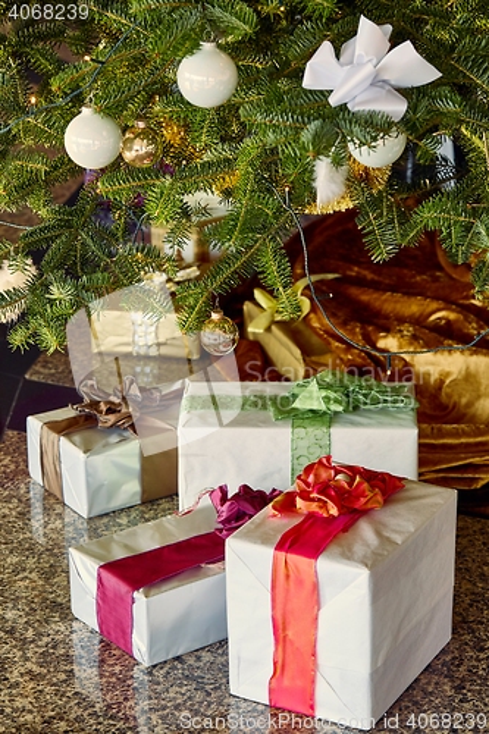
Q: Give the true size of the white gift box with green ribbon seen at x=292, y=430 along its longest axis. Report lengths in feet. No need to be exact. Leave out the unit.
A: 1
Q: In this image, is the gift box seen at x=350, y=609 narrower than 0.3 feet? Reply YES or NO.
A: NO.
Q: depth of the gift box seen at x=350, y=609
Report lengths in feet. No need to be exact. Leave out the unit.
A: 5
